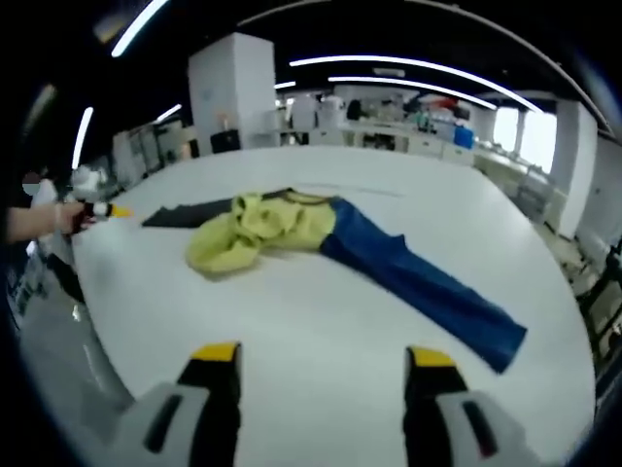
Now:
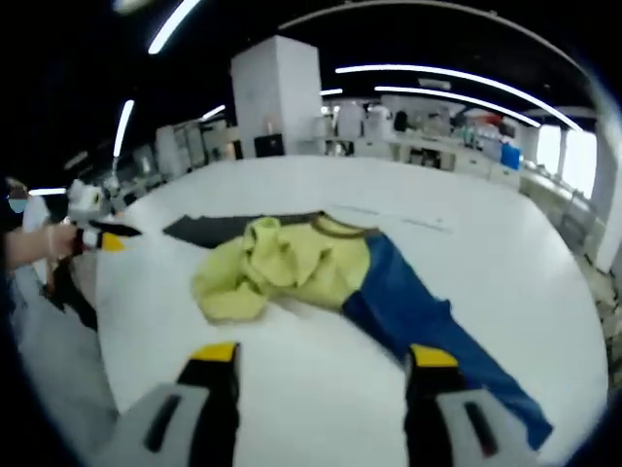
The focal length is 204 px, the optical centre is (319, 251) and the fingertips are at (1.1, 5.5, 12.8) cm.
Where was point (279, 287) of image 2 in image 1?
[267, 239]
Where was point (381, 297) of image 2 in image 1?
[348, 238]
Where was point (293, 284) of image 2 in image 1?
[280, 233]
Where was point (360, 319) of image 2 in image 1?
[335, 254]
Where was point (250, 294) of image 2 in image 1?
[243, 249]
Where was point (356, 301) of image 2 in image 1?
[330, 242]
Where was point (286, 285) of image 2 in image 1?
[273, 236]
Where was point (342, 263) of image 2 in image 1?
[314, 220]
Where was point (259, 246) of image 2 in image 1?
[247, 212]
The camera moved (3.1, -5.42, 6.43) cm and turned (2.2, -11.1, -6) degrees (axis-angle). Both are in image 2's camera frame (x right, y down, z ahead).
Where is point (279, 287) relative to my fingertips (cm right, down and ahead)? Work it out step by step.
Match in image 1: (267, 239)
Lens distortion: small
Corrected for the turn = (267, 239) rotated by (-2.2, 11.1, 6) degrees = (309, 244)
Disparity in y = 244 - 287 = -43 px
Pixels from centre = 244 - 251 = -7 px
Depth = (focal length × move down - pixels from centre × move ahead) / disparity = (204 × (-5.42) - (-7) × 6.43) / (-43) = (-1105.68 - (-45.01)) / (-43) = -1060.67 / (-43) = 24.7 cm
Right of the camera ≈ -5.0 cm
Down from the camera ≈ 4.5 cm
Offset = (right, down, depth) - fingertips = (-5.0, 4.5, 24.7) - (1.1, 5.5, 12.8) = (-6.1, -1.0, 11.9) cm
Between the fingers? no
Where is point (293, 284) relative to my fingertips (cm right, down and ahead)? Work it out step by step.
Match in image 1: (280, 233)
Lens distortion: small
Corrected for the turn = (280, 233) rotated by (-2.2, 11.1, 6) degrees = (322, 239)
Disparity in y = 239 - 284 = -45 px
Pixels from centre = 239 - 251 = -12 px
Depth = (focal length × move down - pixels from centre × move ahead) / disparity = (204 × (-5.42) - (-12) × 6.43) / (-45) = (-1105.68 - (-77.16)) / (-45) = -1028.52 / (-45) = 22.9 cm
Right of the camera = (x - centre x) × depth / focal length = (293 - 319) × 22.9 / 204 = -2.9 cm
Down from the camera = (y - centre y) × depth / focal length = (284 - 251) × 22.9 / 204 = 3.7 cm
Offset = (right, down, depth) - fingertips = (-2.9, 3.7, 22.9) - (1.1, 5.5, 12.8) = (-4.0, -1.8, 10.1) cm
Between the fingers? no
